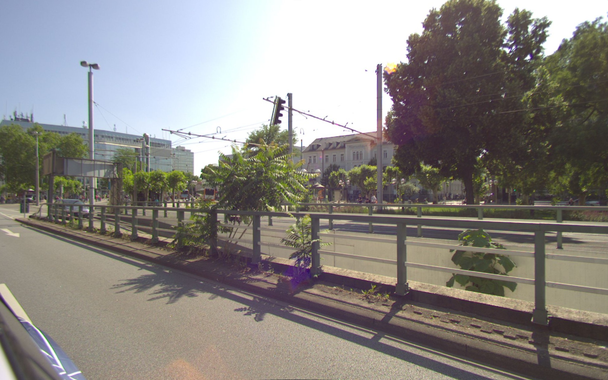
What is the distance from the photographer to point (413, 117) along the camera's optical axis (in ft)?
70.6

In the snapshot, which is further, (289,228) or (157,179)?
(157,179)

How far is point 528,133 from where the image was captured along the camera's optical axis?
1908 cm

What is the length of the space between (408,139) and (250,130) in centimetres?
4296

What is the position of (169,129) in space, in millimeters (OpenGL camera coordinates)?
(-8015, 3546, -19548)

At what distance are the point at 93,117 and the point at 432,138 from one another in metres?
27.8

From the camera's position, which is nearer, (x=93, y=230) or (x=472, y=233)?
(x=472, y=233)

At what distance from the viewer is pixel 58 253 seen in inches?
311

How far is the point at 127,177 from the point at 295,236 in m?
40.8

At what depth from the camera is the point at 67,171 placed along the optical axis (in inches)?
807

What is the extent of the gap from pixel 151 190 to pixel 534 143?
148ft

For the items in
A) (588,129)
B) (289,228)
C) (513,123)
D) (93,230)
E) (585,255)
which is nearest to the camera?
(585,255)

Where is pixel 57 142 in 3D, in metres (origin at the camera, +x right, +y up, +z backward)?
(-56.13, 10.42, -73.43)

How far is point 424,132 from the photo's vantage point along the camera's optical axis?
68.5 feet

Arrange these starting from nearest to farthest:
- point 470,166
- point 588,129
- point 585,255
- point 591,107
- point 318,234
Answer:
point 585,255
point 318,234
point 470,166
point 588,129
point 591,107

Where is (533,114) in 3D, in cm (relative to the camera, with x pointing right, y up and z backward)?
(1550, 476, -2089)

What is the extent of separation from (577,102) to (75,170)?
1653 inches

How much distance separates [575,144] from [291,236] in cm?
2765

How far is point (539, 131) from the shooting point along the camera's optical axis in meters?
20.8

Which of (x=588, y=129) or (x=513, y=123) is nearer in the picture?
(x=513, y=123)

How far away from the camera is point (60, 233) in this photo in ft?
42.2

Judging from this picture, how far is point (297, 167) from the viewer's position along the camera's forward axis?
22.1 ft

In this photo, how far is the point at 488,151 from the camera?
25298mm
